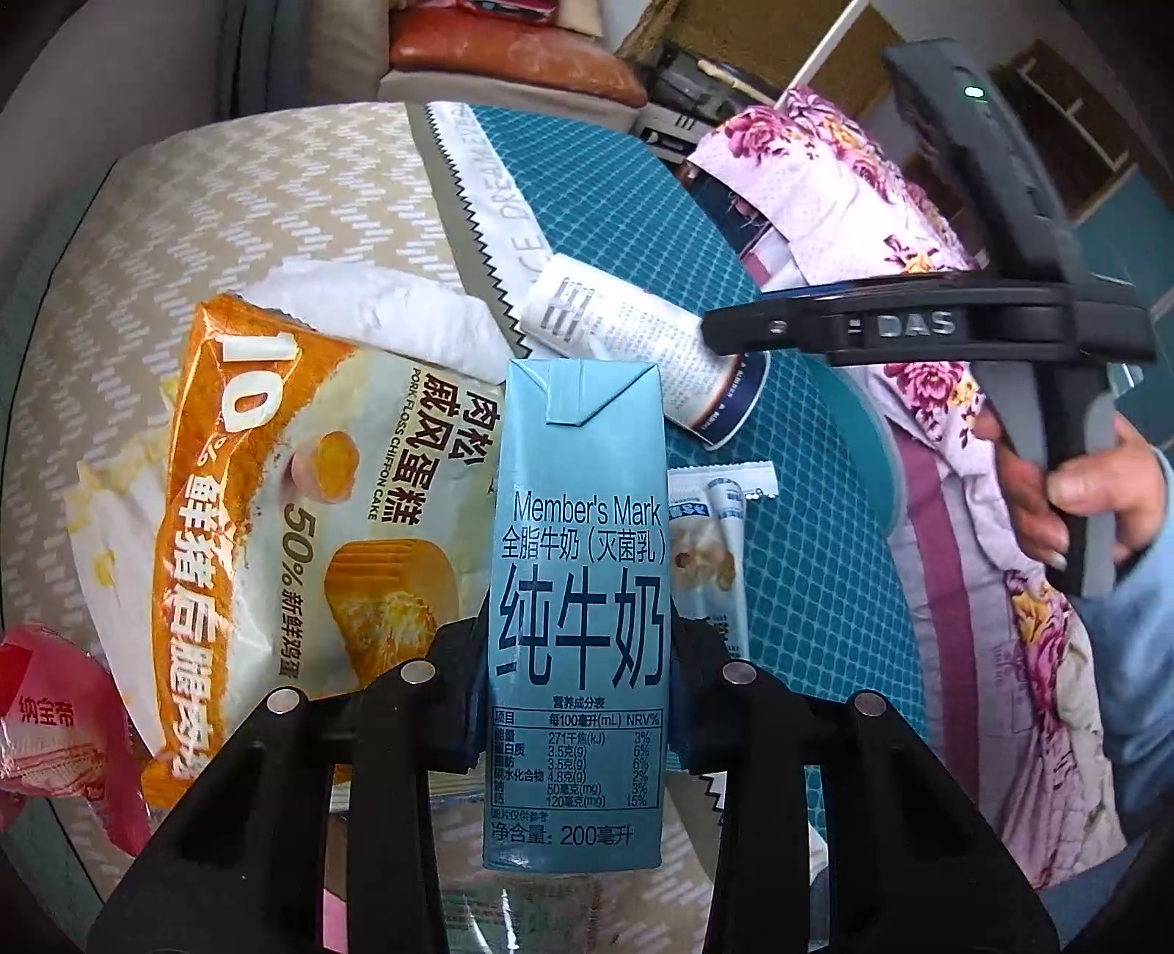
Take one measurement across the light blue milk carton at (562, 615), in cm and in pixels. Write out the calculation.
Real size ~ 3.7 cm
Opposite edges: (490, 614), (669, 618)
Size in pixels = sqrt((669 - 490)**2 + (618 - 614)**2) = 179 px
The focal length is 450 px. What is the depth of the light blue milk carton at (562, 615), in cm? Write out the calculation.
Distance = focal length * real size / size in pixels = 450 * 3.7 / 179 = 9.3 cm
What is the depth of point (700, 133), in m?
1.164
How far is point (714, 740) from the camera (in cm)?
6.6
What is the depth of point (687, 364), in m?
0.186
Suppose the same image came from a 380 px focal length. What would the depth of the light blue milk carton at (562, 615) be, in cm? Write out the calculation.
Distance = focal length * real size / size in pixels = 380 * 3.7 / 179 = 7.9 cm
